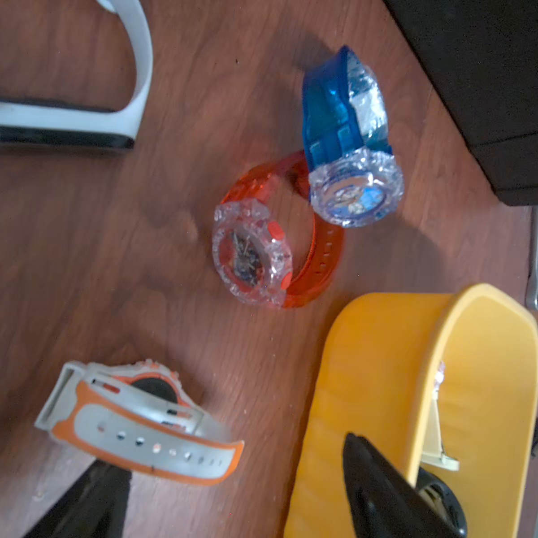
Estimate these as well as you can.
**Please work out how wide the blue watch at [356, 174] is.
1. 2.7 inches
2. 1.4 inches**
2

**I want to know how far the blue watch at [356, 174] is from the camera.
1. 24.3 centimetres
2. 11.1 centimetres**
2

